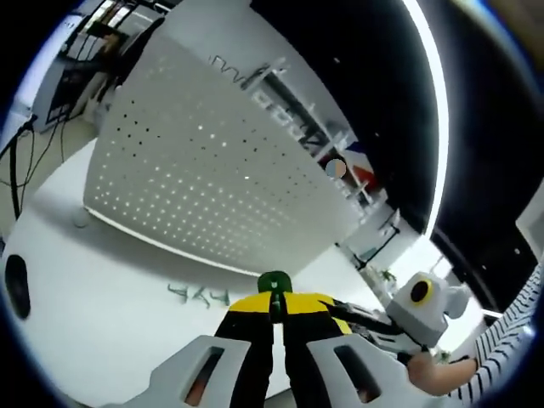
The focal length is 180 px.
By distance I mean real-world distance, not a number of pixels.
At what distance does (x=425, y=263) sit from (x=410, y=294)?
211.76 inches

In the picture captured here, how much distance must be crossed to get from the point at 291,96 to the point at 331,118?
1.245 m

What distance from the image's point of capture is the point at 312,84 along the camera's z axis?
251.0 centimetres

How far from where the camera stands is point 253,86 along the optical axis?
5.781 ft

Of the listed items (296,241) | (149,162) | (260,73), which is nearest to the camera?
(149,162)

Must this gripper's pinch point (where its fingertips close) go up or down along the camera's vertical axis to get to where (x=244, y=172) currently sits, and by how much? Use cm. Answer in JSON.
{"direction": "up", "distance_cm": 11.8}

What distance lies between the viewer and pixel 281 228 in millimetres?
467

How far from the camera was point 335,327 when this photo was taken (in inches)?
2.39

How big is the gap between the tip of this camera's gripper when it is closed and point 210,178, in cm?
24.9

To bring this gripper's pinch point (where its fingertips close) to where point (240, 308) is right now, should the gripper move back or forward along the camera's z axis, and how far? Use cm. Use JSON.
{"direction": "back", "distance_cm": 3.9}

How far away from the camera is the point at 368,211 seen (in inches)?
171.81

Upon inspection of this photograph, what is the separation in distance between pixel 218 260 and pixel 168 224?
0.584ft

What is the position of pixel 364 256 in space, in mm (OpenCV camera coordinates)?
(1097, 587, 1962)

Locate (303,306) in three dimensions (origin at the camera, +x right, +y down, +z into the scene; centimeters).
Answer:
(1.5, 5.1, 8.3)

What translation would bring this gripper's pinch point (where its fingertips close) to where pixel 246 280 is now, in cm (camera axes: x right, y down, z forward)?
(-8.1, 16.7, 38.9)

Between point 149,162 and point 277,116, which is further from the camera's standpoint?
point 277,116

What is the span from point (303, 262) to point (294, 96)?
218.7cm

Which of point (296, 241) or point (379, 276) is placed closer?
point (296, 241)

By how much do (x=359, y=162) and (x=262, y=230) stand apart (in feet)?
13.612

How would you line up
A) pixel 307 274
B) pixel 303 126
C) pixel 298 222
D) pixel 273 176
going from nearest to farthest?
pixel 273 176
pixel 298 222
pixel 307 274
pixel 303 126

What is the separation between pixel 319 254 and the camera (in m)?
0.625

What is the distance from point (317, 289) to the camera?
802 mm

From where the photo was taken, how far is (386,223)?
188.1 cm

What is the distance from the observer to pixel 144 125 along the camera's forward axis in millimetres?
213

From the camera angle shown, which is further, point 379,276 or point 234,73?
point 379,276

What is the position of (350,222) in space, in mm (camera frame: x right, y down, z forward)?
(259, 48, 575)

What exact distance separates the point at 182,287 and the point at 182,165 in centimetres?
25.6
